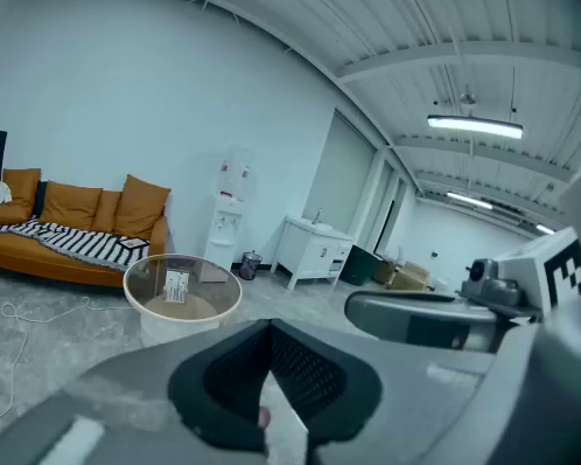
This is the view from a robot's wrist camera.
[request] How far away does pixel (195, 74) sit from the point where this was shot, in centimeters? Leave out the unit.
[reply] 106.6
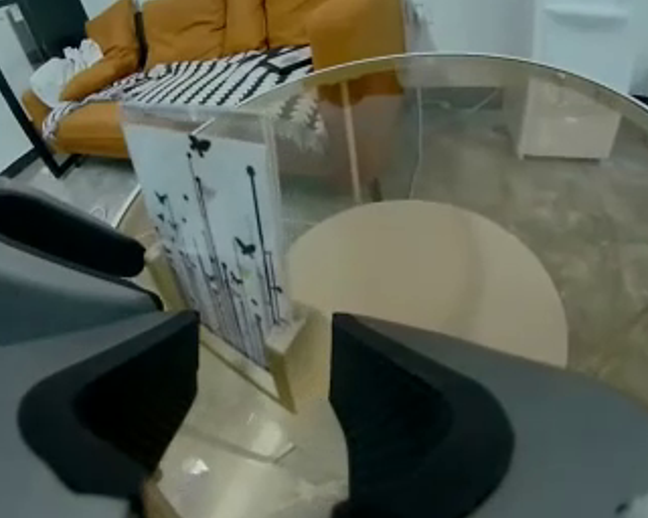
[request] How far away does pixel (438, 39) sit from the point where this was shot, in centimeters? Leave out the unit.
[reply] 82.8
